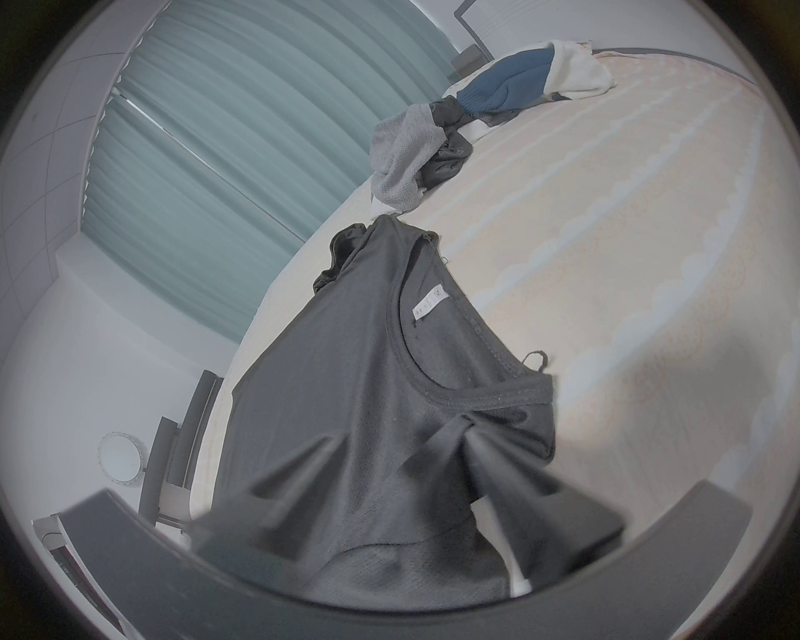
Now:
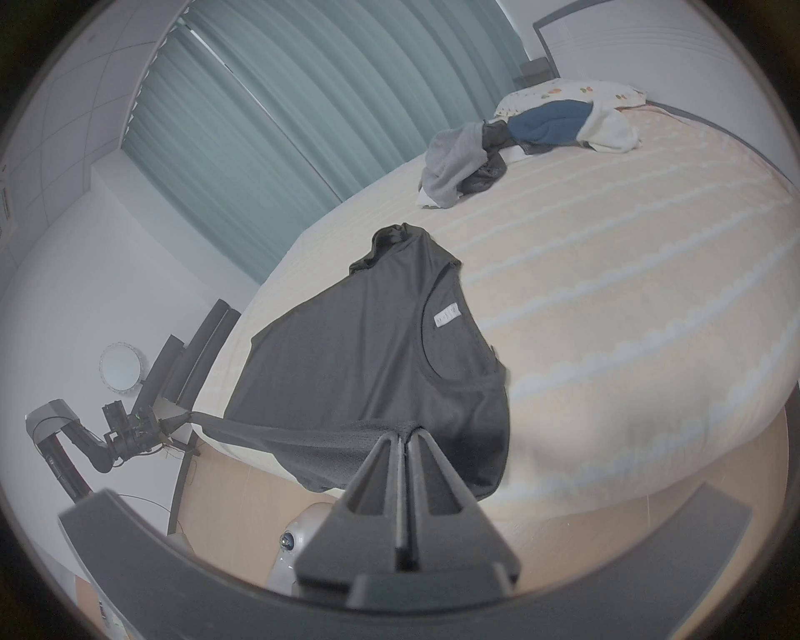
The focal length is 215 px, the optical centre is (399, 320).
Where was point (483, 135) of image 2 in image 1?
[433, 112]
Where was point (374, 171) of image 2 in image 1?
[331, 204]
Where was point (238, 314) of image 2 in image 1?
[222, 379]
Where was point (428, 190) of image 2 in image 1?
[379, 194]
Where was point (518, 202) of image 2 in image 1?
[507, 172]
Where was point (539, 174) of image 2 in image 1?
[518, 137]
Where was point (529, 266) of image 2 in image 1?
[583, 255]
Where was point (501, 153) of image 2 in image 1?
[460, 131]
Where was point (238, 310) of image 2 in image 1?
[222, 375]
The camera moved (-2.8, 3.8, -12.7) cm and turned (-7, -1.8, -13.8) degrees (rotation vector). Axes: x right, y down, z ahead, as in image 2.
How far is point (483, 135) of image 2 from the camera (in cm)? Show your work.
Same point in image 1: (433, 112)
Lens distortion: too large to triangulate
Estimated depth: about 35.0 cm
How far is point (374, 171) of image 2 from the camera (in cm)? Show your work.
Same point in image 1: (331, 204)
Lens distortion: too large to triangulate
Estimated depth: about 137.2 cm
